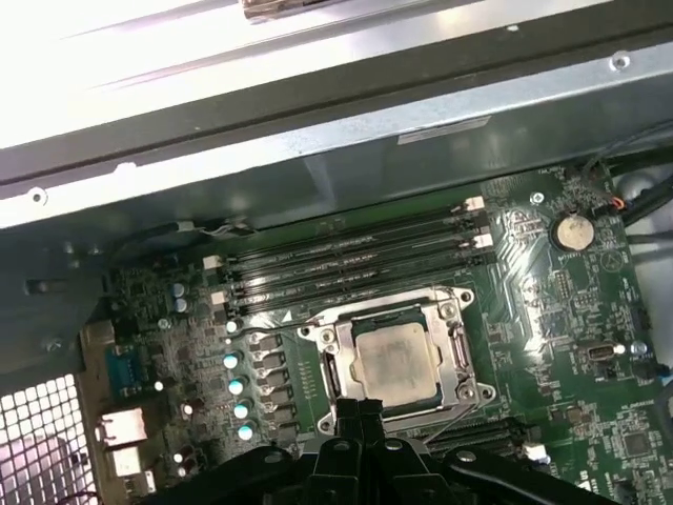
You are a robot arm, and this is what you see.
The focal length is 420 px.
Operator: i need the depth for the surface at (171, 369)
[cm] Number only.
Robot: 24.7
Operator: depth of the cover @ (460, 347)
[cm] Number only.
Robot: 23.1
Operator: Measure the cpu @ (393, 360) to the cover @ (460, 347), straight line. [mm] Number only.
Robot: 37
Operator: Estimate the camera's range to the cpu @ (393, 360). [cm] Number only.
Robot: 23.1
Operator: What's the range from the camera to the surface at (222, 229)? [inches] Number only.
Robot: 9.0
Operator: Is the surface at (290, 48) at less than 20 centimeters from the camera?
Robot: Nope.
